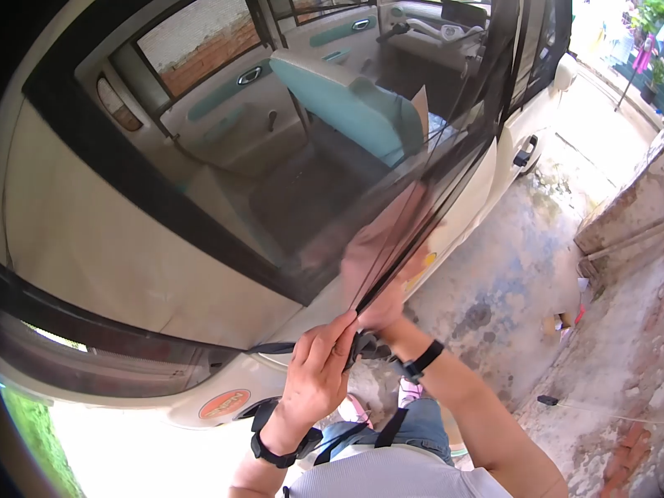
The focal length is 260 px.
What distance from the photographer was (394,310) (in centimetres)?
38.7

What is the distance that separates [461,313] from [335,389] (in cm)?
113.4

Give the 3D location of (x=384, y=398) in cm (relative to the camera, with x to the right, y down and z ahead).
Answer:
(24.0, 74.3, 109.9)

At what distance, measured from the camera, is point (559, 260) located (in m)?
1.06

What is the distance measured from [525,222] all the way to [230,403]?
165.1 centimetres

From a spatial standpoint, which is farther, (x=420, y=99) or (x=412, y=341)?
(x=420, y=99)

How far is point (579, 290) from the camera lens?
948 mm

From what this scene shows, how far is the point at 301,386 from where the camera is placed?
0.26 metres

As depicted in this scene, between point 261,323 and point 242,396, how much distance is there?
19.4cm

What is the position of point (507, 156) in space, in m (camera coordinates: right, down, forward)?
(0.449, -0.242, 0.518)

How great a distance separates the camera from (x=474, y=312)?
1.14m

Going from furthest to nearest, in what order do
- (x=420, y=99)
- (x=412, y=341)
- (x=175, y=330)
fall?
(x=420, y=99) → (x=412, y=341) → (x=175, y=330)

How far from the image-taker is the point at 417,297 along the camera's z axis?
128.6 cm

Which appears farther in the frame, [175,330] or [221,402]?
[221,402]

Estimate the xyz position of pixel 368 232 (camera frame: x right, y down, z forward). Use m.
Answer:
(0.053, -0.024, 0.370)

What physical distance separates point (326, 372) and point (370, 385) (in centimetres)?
106.3

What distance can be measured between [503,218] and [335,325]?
4.759 feet

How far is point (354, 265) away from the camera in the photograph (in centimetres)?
37.2

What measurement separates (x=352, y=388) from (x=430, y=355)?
0.98 metres

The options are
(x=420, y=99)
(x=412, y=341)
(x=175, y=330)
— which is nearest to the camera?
(x=175, y=330)

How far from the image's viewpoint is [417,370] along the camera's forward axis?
0.36 m

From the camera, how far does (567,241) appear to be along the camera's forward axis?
106.7cm
